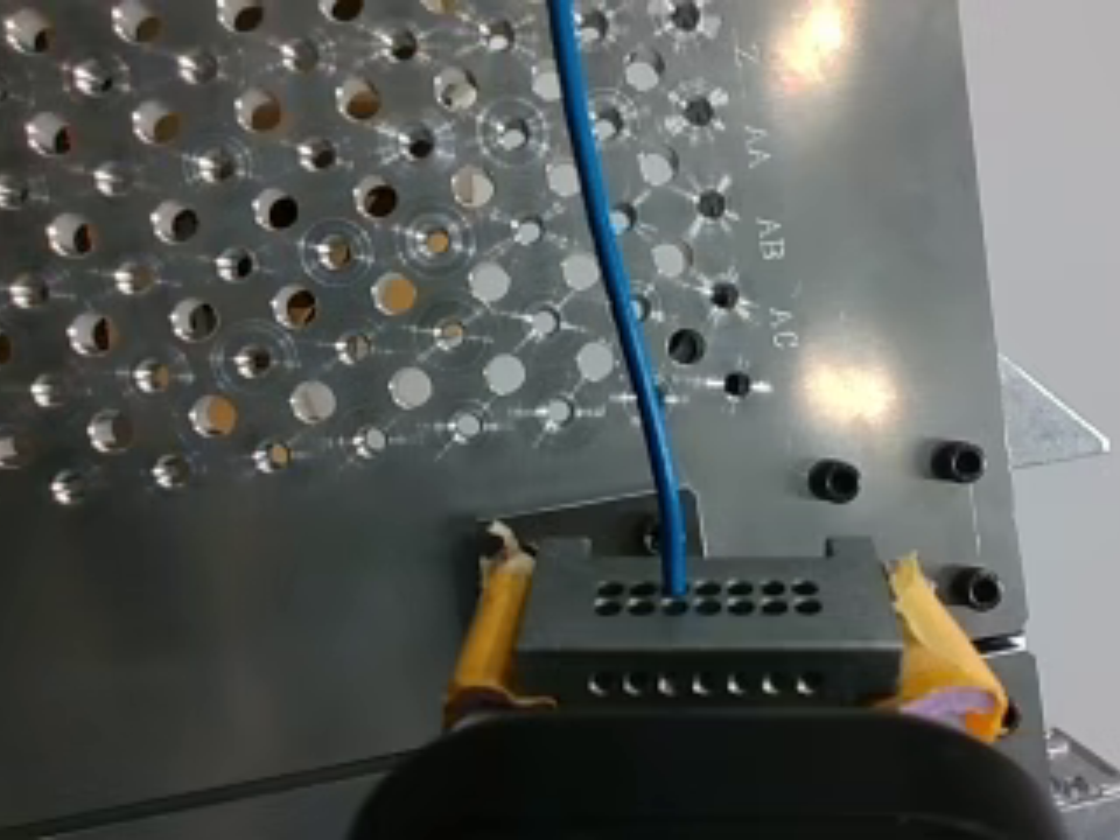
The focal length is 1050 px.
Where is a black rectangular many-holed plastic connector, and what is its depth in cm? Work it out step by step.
Position in the image: (782, 638)
Opposite edges: (523, 623), (897, 623)
Span in the image = 897 - 523 = 374 px
Physical span ≈ 4.0 cm
Depth = focal length × physical span / span in the image = 1050 × 4.0 / 374 = 11.2 cm
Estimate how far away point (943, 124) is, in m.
0.238
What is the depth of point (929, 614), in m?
0.119
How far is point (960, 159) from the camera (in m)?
0.239
